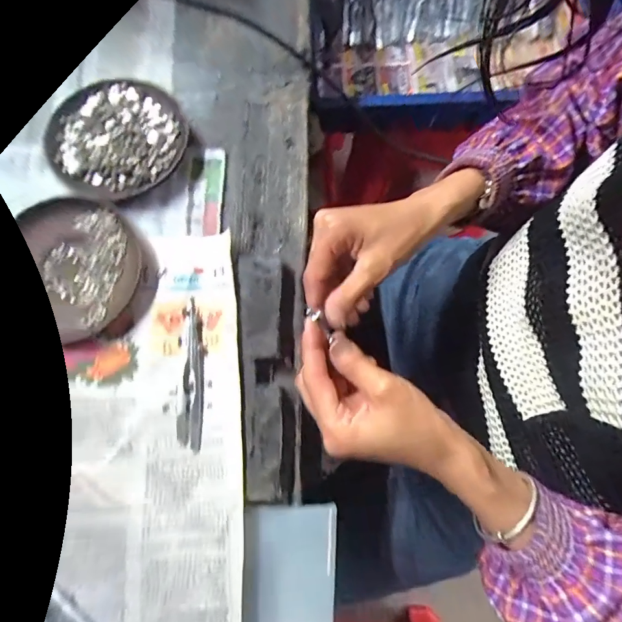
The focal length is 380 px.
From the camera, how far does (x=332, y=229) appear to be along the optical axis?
266mm

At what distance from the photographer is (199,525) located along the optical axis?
26.8cm

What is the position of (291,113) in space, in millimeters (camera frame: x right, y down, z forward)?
(-18, -182, 348)

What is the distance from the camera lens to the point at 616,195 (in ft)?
0.75

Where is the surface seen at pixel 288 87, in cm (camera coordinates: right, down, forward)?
(-2.1, -20.6, 35.0)

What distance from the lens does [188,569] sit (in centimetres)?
26.2

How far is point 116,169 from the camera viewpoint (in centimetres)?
30.8

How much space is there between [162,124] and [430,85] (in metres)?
0.38

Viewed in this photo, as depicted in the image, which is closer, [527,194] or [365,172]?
[527,194]

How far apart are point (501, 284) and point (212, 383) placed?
254 millimetres

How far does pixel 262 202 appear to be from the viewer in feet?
1.08

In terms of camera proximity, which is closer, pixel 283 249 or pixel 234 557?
pixel 234 557

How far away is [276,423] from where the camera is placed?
280 millimetres

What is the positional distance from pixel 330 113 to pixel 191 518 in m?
0.44

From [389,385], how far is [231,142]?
0.810 feet

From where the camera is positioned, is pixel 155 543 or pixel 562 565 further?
pixel 155 543

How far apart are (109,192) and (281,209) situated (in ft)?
0.46

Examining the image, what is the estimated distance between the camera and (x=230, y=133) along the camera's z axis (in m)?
0.33

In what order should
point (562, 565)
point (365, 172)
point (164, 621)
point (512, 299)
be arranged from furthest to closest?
1. point (365, 172)
2. point (512, 299)
3. point (164, 621)
4. point (562, 565)

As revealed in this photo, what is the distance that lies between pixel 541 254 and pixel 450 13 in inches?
18.39

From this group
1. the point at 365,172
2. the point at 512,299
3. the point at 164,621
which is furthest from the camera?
the point at 365,172

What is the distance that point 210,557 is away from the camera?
26.3 cm

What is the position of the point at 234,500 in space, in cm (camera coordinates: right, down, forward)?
(-5.4, 13.3, 26.5)
